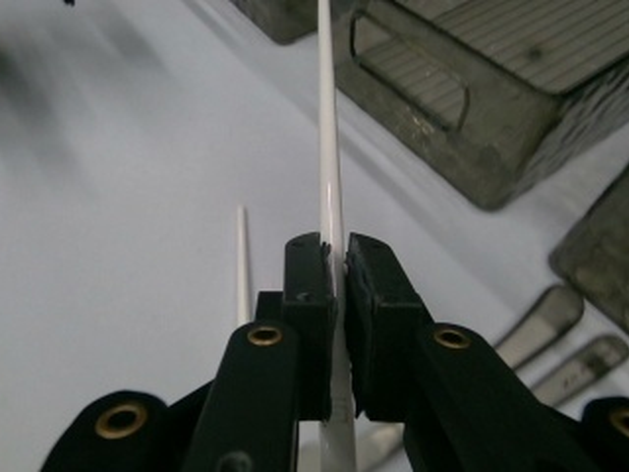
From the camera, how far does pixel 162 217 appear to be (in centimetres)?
23.3

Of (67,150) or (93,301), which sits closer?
(93,301)

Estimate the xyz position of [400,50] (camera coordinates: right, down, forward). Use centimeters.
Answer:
(4.2, -9.3, 21.6)

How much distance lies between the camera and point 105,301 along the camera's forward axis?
205mm

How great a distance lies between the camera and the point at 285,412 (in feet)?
0.17

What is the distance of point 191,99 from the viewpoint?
0.938 ft

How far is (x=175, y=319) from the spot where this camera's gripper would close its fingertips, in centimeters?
11.5

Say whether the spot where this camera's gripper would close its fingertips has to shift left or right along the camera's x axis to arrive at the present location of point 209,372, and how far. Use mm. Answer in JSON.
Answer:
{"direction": "left", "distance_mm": 49}

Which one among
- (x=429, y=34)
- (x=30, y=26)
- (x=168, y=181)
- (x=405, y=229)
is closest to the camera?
(x=429, y=34)

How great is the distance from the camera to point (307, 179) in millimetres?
245

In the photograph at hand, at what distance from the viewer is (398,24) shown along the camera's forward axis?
205 millimetres

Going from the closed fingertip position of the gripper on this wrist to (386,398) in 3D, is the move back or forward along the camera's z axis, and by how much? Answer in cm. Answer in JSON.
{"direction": "back", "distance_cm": 3.8}

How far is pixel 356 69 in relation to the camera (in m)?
0.26

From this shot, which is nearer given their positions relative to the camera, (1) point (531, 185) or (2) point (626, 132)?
(1) point (531, 185)

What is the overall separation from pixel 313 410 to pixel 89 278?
0.18 m

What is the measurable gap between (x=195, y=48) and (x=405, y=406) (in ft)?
1.03

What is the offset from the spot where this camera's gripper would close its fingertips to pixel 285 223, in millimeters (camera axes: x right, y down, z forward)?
(-18, -13, 116)

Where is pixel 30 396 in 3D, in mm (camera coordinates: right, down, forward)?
(-126, 71, 181)

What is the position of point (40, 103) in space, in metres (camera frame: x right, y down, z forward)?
(-0.194, -0.094, 0.289)

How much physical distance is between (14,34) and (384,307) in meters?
0.41

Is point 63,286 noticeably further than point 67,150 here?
No

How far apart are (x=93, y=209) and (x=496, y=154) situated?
0.701 feet

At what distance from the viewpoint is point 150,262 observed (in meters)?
0.22

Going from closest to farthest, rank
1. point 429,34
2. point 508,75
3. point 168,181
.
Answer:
point 508,75, point 429,34, point 168,181

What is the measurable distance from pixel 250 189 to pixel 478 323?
13.6 cm

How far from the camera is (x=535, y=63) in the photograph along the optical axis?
295 mm

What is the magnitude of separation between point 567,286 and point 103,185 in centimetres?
25.2
